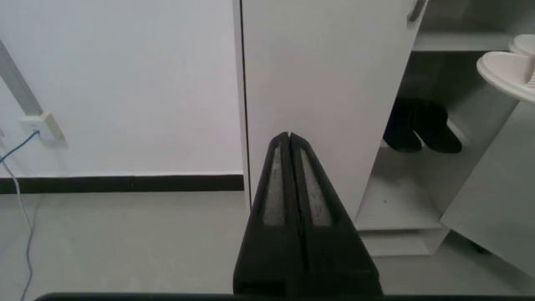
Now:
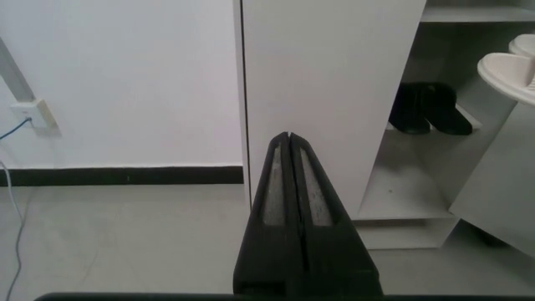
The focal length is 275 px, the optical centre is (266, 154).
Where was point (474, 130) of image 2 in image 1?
[463, 147]
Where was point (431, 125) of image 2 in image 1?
[423, 142]
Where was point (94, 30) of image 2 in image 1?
[101, 49]
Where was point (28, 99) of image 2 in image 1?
[36, 113]
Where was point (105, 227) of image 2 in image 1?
[111, 235]
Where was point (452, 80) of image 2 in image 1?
[445, 97]
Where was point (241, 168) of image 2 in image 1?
[241, 176]
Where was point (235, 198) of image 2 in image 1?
[236, 206]
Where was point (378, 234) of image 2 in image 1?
[374, 242]
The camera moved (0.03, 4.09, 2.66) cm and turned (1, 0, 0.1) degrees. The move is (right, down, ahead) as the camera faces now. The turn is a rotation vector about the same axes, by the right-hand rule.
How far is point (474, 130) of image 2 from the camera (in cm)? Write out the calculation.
In image 1: (463, 147)
Lens distortion: small
Corrected for the turn = (463, 147) rotated by (-1, 0, -0.1) degrees = (463, 151)
Disparity in y = 151 - 130 = 21 px
Pixels from centre = 151 - 154 = -3 px
Depth = (focal length × move down - pixels from centre × move ahead) / disparity = (275 × 4.09 - (-3) × 2.66) / 21 = (1124.75 - (-7.98)) / 21 = 1132.73 / 21 = 53.9 cm
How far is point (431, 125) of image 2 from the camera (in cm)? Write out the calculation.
In image 1: (423, 142)
Lens distortion: small
Corrected for the turn = (423, 142) rotated by (-1, 0, -0.1) degrees = (423, 147)
Disparity in y = 147 - 125 = 22 px
Pixels from centre = 147 - 154 = -7 px
Depth = (focal length × move down - pixels from centre × move ahead) / disparity = (275 × 4.09 - (-7) × 2.66) / 22 = (1124.75 - (-18.62)) / 22 = 1143.37 / 22 = 52.0 cm
